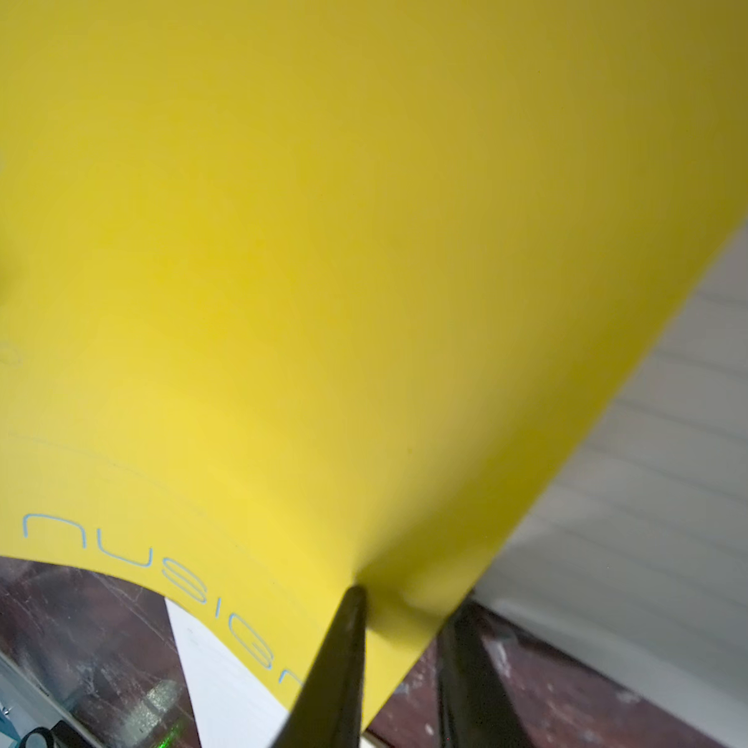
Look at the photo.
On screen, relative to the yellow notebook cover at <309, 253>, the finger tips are lower.
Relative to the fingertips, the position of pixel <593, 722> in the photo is lower.
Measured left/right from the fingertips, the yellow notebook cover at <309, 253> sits 1.4 centimeters left.
